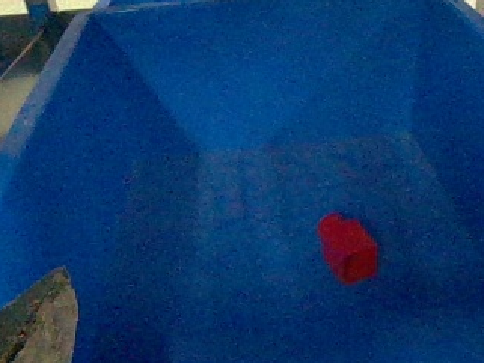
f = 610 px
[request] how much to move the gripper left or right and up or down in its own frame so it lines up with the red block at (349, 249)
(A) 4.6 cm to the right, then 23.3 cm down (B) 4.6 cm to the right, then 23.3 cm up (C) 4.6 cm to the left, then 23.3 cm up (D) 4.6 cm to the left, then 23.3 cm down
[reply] A
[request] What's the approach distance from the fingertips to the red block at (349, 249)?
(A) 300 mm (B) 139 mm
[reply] A
